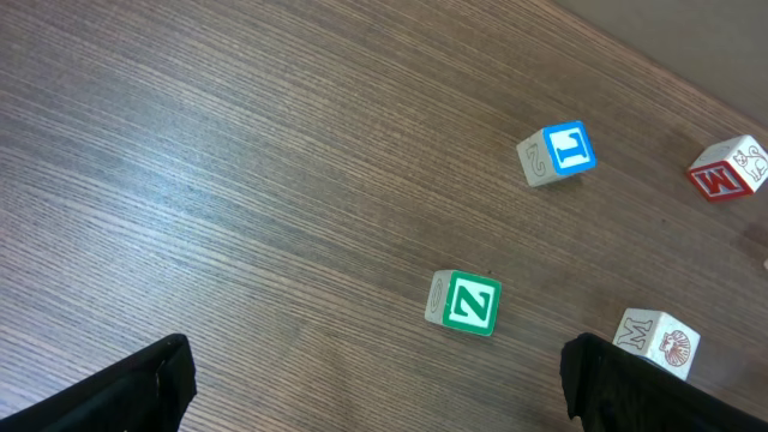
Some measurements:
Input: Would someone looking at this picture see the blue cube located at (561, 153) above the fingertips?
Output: yes
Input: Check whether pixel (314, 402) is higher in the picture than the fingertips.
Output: no
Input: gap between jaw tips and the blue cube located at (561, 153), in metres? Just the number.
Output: 0.193
